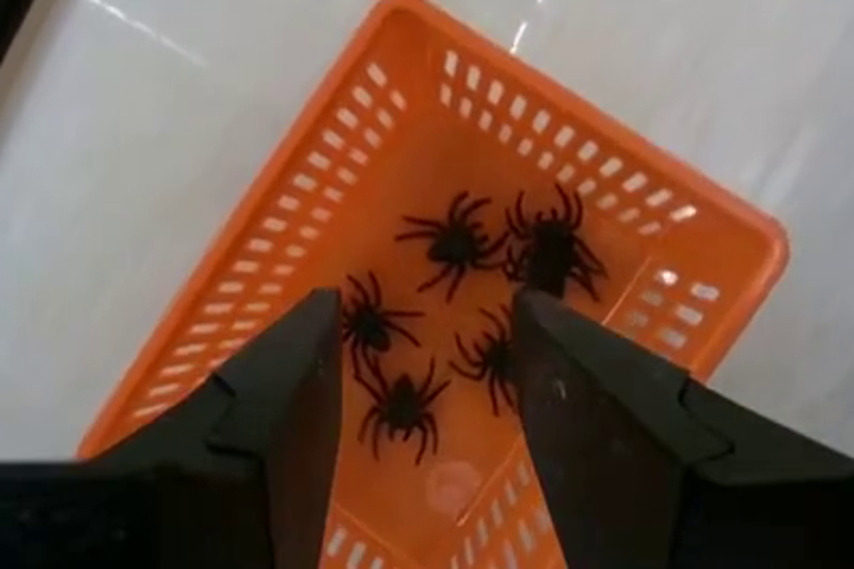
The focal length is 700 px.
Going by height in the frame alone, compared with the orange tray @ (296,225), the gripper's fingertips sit lower.
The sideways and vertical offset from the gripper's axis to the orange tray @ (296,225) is 3.1 cm left and 2.1 cm down.
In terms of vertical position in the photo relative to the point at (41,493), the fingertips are further up.
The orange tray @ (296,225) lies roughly 10.0 cm from the fingertips.
